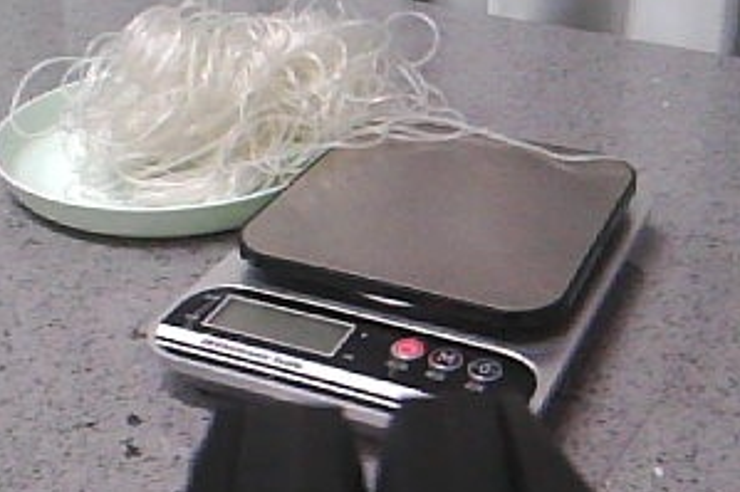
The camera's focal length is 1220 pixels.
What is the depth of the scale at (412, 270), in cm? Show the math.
Real span ≈ 17.4 cm
Edges: (181, 297), (619, 271)
Apparent span = √((619 − 181)² + (297 − 271)²) = 439 px
Distance = focal length × real span ÷ apparent span = 1220 × 17.4 ÷ 439 = 48.4 cm
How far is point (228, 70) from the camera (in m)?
0.57
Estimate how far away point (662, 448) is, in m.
0.42
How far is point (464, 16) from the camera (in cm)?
82.6
